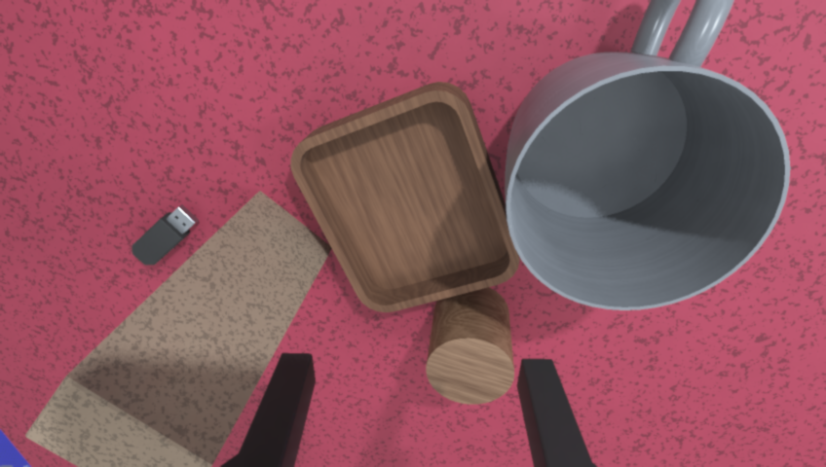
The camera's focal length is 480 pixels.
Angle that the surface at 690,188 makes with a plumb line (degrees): 6
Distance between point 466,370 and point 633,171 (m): 0.124
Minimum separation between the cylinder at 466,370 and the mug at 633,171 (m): 0.053
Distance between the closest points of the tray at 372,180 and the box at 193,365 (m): 0.009
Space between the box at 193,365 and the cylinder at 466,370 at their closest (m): 0.067
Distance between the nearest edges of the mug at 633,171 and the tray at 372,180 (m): 0.007
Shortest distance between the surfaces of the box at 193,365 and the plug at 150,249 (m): 0.016
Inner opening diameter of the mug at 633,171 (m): 0.085
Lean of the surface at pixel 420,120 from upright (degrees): 90
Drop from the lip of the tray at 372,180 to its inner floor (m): 0.015
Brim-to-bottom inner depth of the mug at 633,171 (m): 0.068
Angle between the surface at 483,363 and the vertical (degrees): 90
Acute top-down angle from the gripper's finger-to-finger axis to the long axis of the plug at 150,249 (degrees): 41
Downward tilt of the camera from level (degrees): 61
